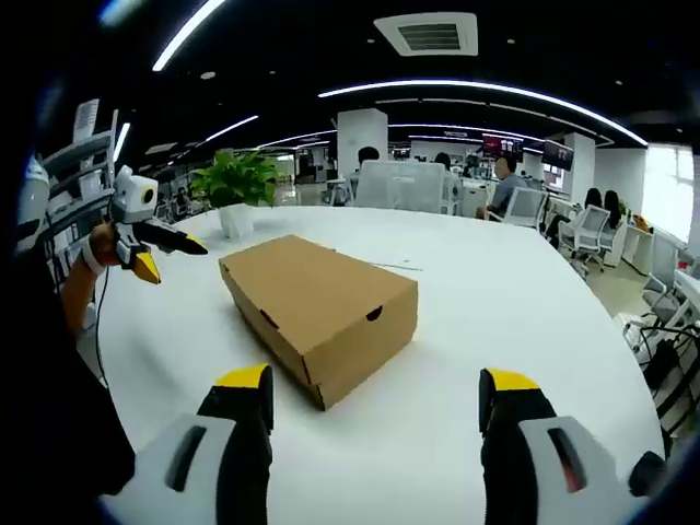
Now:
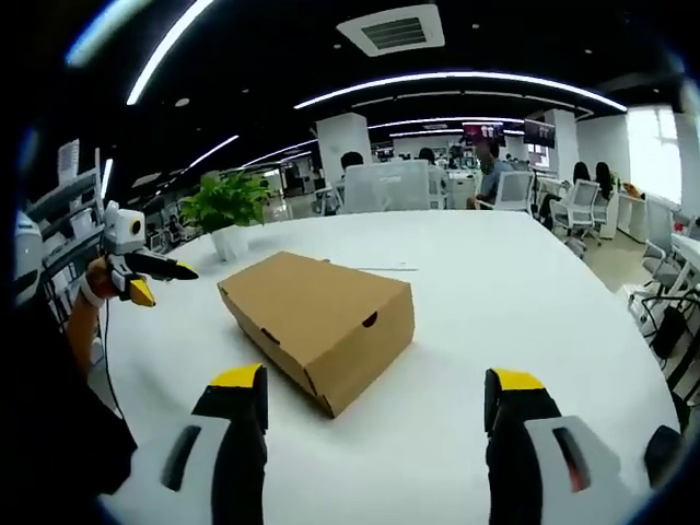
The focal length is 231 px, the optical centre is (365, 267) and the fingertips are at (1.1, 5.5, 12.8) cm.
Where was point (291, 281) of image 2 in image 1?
[296, 265]
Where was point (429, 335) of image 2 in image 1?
[430, 333]
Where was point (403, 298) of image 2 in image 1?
[409, 295]
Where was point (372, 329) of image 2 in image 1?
[374, 323]
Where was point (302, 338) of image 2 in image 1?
[303, 325]
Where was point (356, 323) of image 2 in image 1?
[359, 315]
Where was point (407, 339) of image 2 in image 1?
[408, 336]
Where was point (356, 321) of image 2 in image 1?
[359, 313]
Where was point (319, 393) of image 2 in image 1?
[313, 382]
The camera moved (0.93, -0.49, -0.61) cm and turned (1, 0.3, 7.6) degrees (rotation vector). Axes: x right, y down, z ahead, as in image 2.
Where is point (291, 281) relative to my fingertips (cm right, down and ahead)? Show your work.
Same point in image 1: (296, 265)
Lens distortion: small
With the camera's turn undone = (296, 265) rotated by (-1, -0.3, -7.6) degrees = (295, 278)
Parallax in x = 295 - 291 = 4 px, too small to triangulate
Depth by eye ~ 31.3 cm
Right of the camera ~ -10.4 cm
Down from the camera ~ 2.0 cm
Offset = (right, down, depth) - fingertips = (-10.4, 2.0, 31.3) - (1.1, 5.5, 12.8) = (-11.5, -3.5, 18.5) cm
Between the fingers? no
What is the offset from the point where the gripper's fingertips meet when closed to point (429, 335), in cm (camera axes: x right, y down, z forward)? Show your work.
Same point in image 1: (430, 333)
Lens distortion: small
With the camera's turn undone = (430, 333) rotated by (-1, -0.3, -7.6) degrees = (437, 328)
Parallax in x = 437 - 429 = 8 px, too small to triangulate
Depth by eye ~ 30.5 cm
Right of the camera ~ 8.9 cm
Down from the camera ~ 9.5 cm
Offset = (right, down, depth) - fingertips = (8.9, 9.5, 30.5) - (1.1, 5.5, 12.8) = (7.8, 4.0, 17.7) cm
Between the fingers? no
